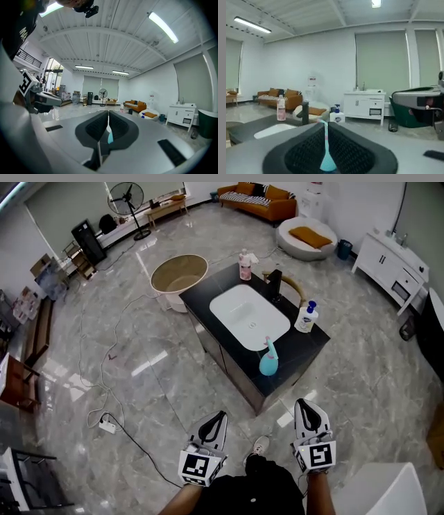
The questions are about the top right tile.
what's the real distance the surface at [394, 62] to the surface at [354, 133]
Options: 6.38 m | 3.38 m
3.38 m
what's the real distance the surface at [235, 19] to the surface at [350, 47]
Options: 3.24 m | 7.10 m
3.24 m
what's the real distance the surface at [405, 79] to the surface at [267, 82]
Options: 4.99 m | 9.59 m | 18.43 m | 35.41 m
4.99 m
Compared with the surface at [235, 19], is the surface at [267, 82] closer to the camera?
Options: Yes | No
No
